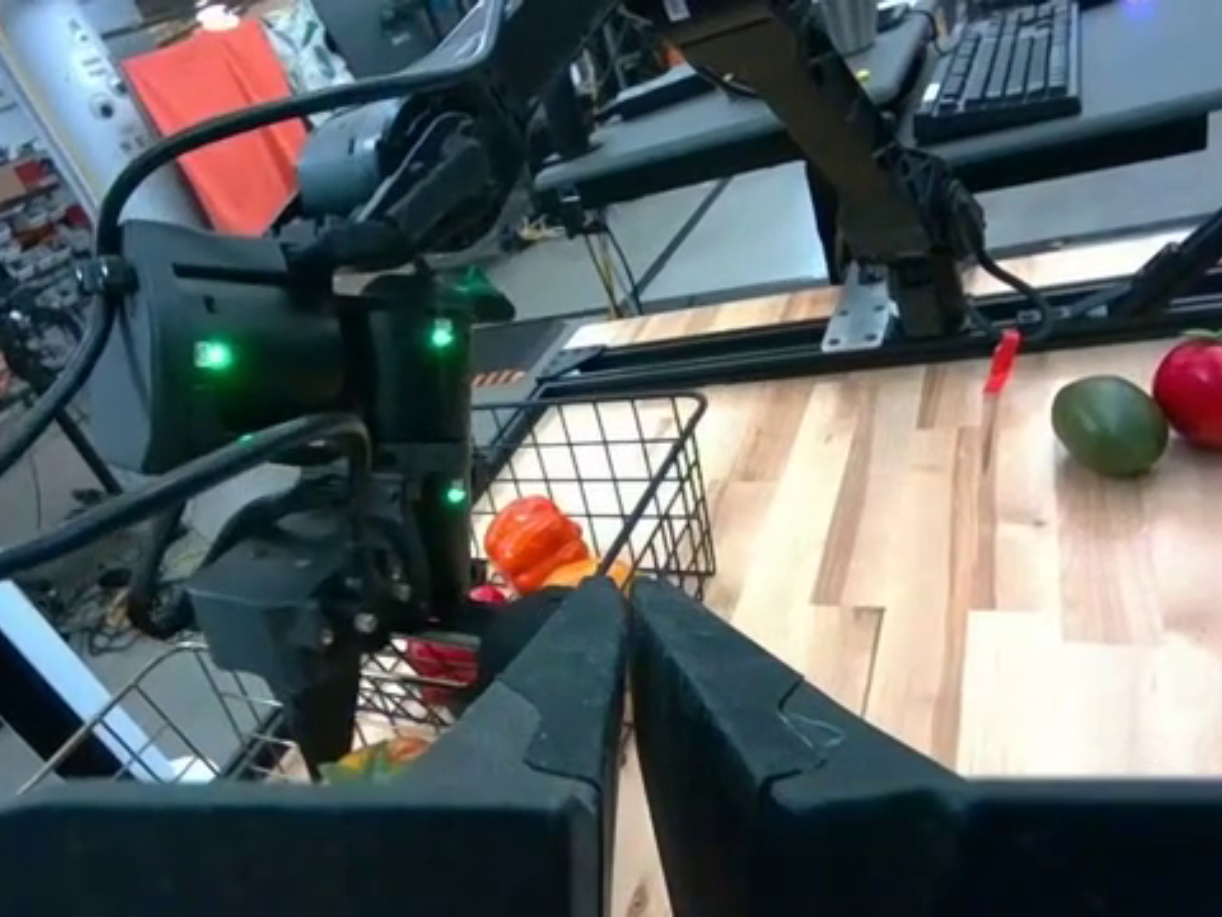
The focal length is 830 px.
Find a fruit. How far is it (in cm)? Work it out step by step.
Pixel: (1111, 429)
Opposite edges: (1109, 378), (1109, 475)
Apparent span = 475 - 378 = 97 px
Physical span ≈ 5.8 cm
Depth = focal length * physical span / apparent span = 830 * 5.8 / 97 = 49.6 cm
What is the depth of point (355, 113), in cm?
30.5
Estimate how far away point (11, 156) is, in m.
4.717
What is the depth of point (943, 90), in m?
0.932
